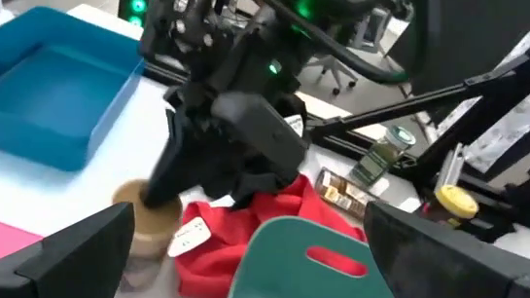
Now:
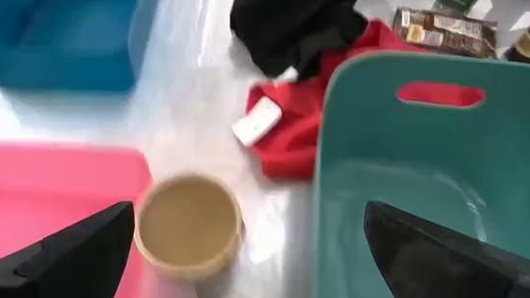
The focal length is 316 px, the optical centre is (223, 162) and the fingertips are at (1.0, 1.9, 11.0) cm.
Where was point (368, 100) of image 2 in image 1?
[283, 251]
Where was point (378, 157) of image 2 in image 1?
out of view
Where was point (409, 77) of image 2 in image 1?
[318, 242]
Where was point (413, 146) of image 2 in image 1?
[312, 297]
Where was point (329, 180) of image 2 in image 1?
out of view
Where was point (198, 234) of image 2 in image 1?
out of view
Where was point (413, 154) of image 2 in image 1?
out of view
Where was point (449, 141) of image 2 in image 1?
out of view
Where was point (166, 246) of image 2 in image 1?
out of view
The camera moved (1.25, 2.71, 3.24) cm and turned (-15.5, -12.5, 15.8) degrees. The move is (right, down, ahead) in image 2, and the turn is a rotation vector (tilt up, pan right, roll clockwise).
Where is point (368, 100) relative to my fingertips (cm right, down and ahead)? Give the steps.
In image 1: (283, 251)
Lens distortion: small
Corrected for the turn = (283, 251) rotated by (15.5, 12.5, -15.8) degrees = (367, 137)
Shift in y = 137 - 100 = 37 px
Pixels from centre = 137 - 162 = -25 px
Depth = (focal length · move down - pixels from centre · move ahead) / shift = (316 · 2.71 - (-25) · 3.24) / 37 = (856.36 - (-81)) / 37 = 937.36 / 37 = 25.3 cm
Right of the camera = (x - centre x) · depth / focal length = (368 - 223) · 25.3 / 316 = 11.6 cm
Down from the camera = (y - centre y) · depth / focal length = (100 - 162) · 25.3 / 316 = -5.0 cm
From the fingertips = (right, down, depth) - fingertips = (11.6, -5.0, 25.3) - (1.0, 1.9, 11.0) = (10.6, -6.9, 14.3) cm
Between the fingers? no
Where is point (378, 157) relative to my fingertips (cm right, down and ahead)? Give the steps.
In image 1: out of view, so can't triangulate
Depth ≈ 30.0 cm
Right of the camera = (x - centre x) · depth / focal length = (378 - 223) · 30.0 / 316 = 14.7 cm
Down from the camera = (y - centre y) · depth / focal length = (157 - 162) · 30.0 / 316 = -0.5 cm
From the fingertips = (right, down, depth) - fingertips = (14.7, -0.5, 30.0) - (1.0, 1.9, 11.0) = (13.7, -2.4, 19.0) cm
Between the fingers? no
